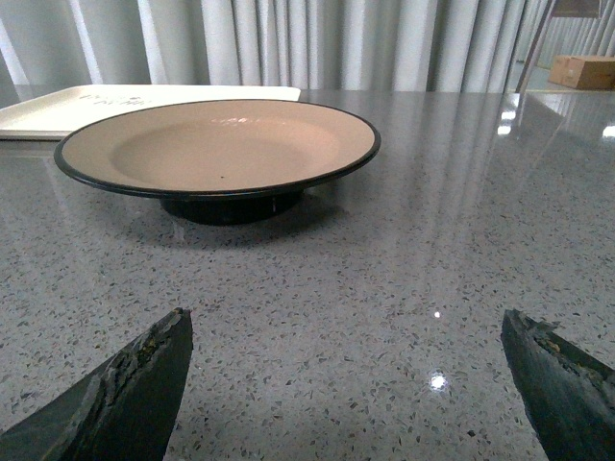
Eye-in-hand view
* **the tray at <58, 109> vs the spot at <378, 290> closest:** the spot at <378, 290>
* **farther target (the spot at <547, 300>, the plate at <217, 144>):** the plate at <217, 144>
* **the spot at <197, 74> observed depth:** 72 centimetres
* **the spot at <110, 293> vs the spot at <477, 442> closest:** the spot at <477, 442>
